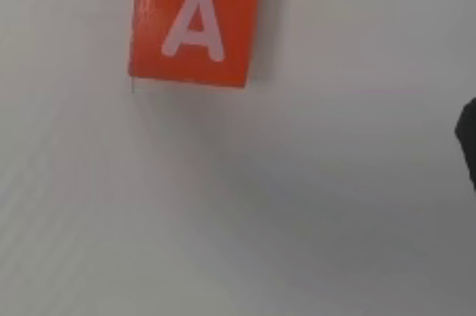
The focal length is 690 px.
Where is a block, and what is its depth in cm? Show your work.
Location: (194, 22)
Endpoints: (135, 17), (253, 29)
Span in pixels = √((253 − 135)² + (29 − 17)²) = 119 px
Real span ≈ 2.9 cm
Depth = focal length × real span ÷ span in pixels = 690 × 2.9 ÷ 119 = 16.8 cm
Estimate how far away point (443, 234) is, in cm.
19.3
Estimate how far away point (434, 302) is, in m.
0.197
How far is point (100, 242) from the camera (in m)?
0.200
